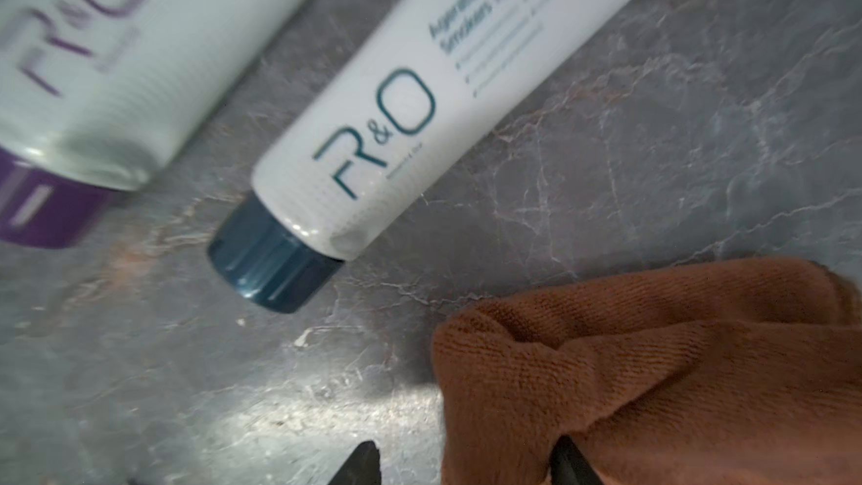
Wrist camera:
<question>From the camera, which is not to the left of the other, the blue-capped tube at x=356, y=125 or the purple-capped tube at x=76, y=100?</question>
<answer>the blue-capped tube</answer>
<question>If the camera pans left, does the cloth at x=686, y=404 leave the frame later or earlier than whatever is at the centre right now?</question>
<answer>earlier</answer>
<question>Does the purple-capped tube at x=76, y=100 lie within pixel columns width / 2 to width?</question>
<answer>no</answer>
